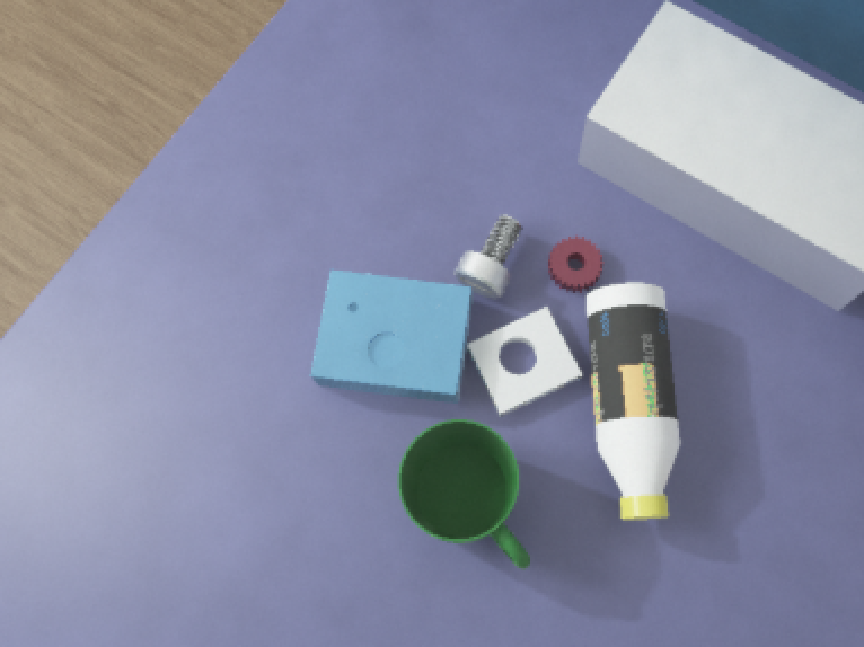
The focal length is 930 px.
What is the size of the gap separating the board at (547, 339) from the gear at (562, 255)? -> roughly 0.020 m
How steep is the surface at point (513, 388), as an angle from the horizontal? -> roughly 1°
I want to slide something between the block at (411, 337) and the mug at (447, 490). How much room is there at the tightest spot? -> roughly 0.025 m
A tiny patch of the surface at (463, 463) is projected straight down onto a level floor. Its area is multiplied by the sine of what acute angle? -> roughly 90°
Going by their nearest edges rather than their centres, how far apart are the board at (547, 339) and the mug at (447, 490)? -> roughly 0.024 m
